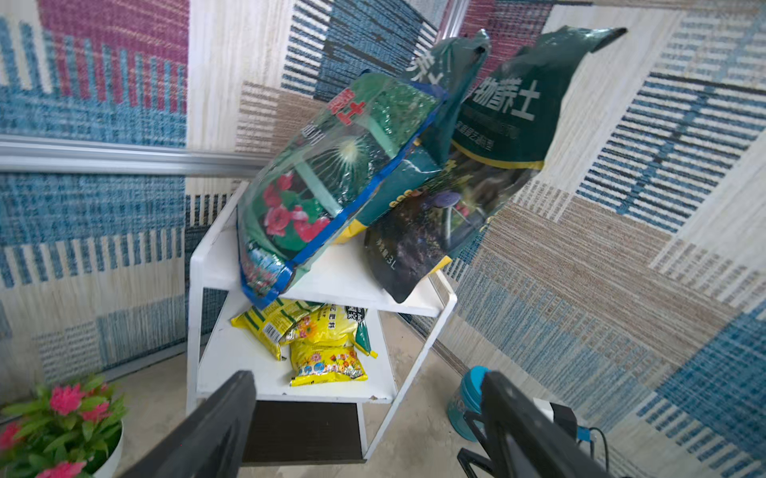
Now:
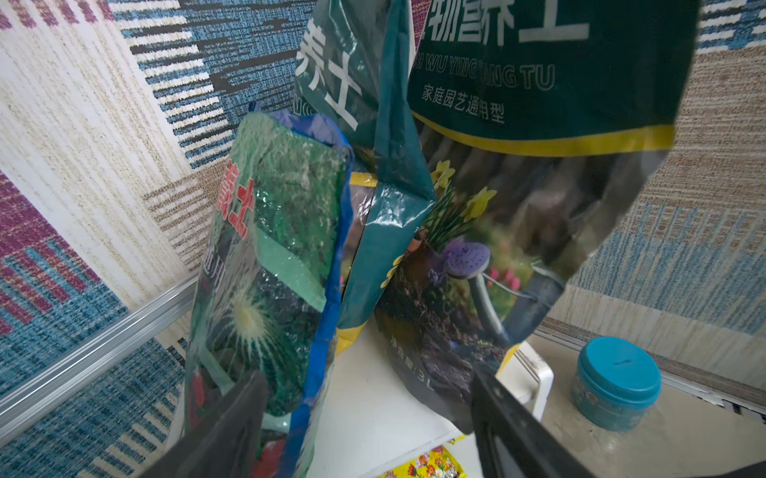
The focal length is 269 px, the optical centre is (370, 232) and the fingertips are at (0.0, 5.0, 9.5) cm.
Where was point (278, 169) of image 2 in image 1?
[394, 98]
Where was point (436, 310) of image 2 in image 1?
[418, 222]
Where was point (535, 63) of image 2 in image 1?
[513, 125]
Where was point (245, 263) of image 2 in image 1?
[351, 132]
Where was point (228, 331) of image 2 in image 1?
[331, 154]
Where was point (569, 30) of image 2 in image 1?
[528, 115]
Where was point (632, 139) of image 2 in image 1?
[532, 164]
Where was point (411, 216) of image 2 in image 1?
[426, 171]
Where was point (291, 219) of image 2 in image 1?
[391, 121]
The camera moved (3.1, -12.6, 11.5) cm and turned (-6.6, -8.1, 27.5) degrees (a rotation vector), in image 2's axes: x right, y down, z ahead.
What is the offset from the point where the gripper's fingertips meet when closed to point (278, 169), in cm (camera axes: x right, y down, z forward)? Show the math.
Same point in image 1: (394, 98)
Lens distortion: small, but non-square pixels can throw off triangulation
Depth ≈ 12.2 cm
Right of the camera ≈ -4.2 cm
Down from the camera ≈ -2.7 cm
Offset = (right, down, depth) - fingertips = (-4.2, -2.7, 12.2) - (0.0, 5.0, 9.5) = (-4.2, -7.7, 2.7) cm
If I closed now, would that point be between the fingertips? no
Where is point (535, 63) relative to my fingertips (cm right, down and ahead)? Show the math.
Same point in image 1: (513, 125)
Lens distortion: small
Corrected for the turn = (513, 125) rotated by (6.6, 8.1, -27.5) degrees = (491, 4)
Shift in y = 4 - 63 = -59 px
Pixels from centre = 4 - 232 = -228 px
Depth = (focal length * move down - pixels from centre * move ahead) / shift = (269 * (-12.6) - (-228) * 11.5) / (-59) = (-3389.4 - (-2622)) / (-59) = -767.4 / (-59) = 13.0 cm
Right of the camera ≈ 8.0 cm
Down from the camera ≈ -7.6 cm
Offset = (right, down, depth) - fingertips = (8.0, -7.6, 13.0) - (0.0, 5.0, 9.5) = (8.0, -12.6, 3.5) cm
If I closed now, would that point be between the fingertips? no
